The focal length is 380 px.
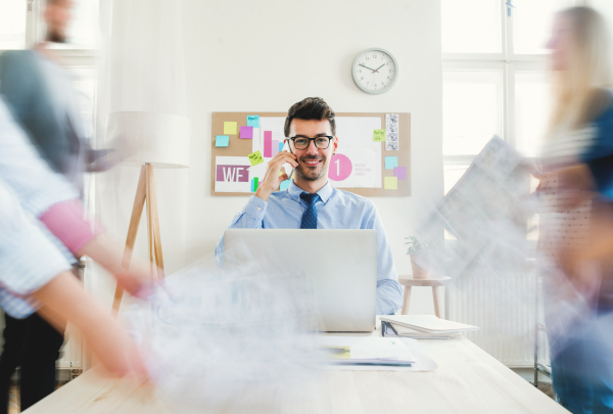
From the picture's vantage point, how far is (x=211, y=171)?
2723 millimetres

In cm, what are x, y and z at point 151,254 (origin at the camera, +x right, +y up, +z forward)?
(-80, -24, 196)

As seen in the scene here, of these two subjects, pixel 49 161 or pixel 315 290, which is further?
pixel 49 161

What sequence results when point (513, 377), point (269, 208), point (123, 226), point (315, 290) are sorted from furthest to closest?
1. point (123, 226)
2. point (269, 208)
3. point (315, 290)
4. point (513, 377)

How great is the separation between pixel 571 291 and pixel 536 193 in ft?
0.72

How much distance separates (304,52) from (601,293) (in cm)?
252

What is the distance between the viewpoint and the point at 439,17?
2.71 m

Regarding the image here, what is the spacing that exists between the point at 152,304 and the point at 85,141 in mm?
1248

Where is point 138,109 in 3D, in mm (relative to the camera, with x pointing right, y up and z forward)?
(-1067, 616, 2396)

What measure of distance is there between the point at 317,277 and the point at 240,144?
6.52ft

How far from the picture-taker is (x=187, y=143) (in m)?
2.16

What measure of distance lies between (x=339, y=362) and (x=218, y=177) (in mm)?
2145

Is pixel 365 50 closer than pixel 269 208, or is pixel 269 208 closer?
pixel 269 208

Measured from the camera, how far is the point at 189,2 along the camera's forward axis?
2729mm

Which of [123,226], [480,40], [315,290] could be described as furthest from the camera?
[480,40]

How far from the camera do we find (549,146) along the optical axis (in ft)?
1.54

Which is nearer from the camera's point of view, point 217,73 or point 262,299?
point 262,299

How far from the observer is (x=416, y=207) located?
2.05 ft

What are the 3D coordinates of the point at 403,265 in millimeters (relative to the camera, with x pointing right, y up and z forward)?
(689, -416, 2695)

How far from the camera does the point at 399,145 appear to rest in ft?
8.89

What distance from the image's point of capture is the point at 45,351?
55.1 inches

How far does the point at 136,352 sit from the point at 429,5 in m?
2.99

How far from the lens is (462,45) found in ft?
9.32
